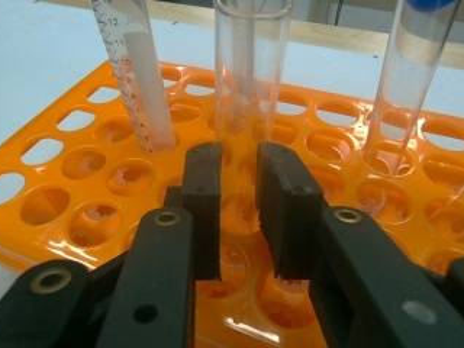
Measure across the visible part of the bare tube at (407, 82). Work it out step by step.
True size ≈ 1.4 cm
Endpoints: (382, 75), (427, 89)
Size in the image = √((427 − 382)² + (89 − 75)²) = 47 px
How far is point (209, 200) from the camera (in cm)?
7.2
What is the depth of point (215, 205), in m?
0.07
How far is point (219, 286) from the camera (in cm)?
8.5
